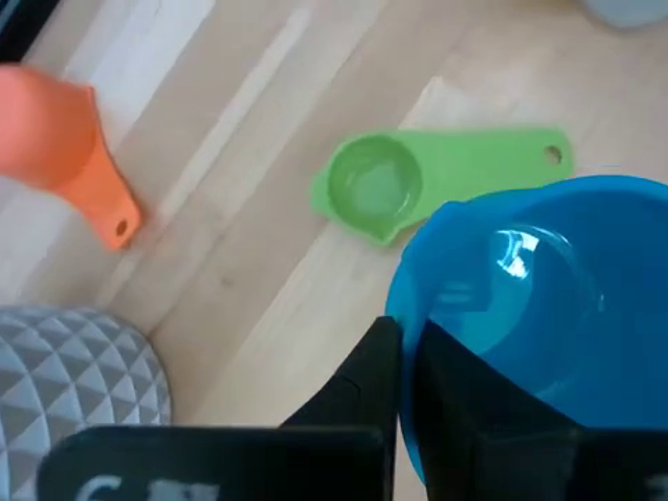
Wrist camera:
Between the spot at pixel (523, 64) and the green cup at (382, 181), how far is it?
99 mm
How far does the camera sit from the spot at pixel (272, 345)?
258 mm
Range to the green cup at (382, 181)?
240 mm
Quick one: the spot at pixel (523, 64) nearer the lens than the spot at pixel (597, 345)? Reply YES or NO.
NO
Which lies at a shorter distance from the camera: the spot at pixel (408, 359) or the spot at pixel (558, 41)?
the spot at pixel (408, 359)
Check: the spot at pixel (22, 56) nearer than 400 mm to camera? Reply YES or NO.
YES
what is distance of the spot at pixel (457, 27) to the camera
246 mm
